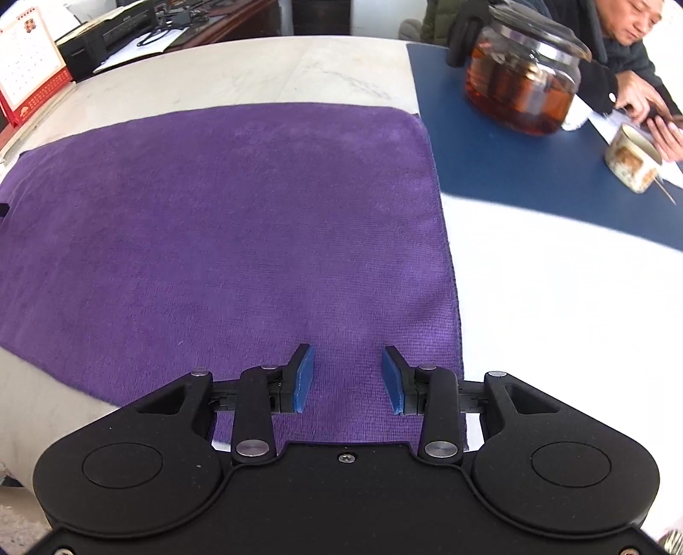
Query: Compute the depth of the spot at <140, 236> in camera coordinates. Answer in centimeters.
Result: 20.2 centimeters
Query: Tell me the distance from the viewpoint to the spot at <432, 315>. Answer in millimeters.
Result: 176 millimeters
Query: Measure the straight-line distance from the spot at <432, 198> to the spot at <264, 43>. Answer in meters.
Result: 0.439 meters
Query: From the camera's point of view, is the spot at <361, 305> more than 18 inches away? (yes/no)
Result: no
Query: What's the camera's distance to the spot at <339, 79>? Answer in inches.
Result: 13.0 inches
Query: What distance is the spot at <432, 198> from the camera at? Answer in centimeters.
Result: 22.2 centimeters
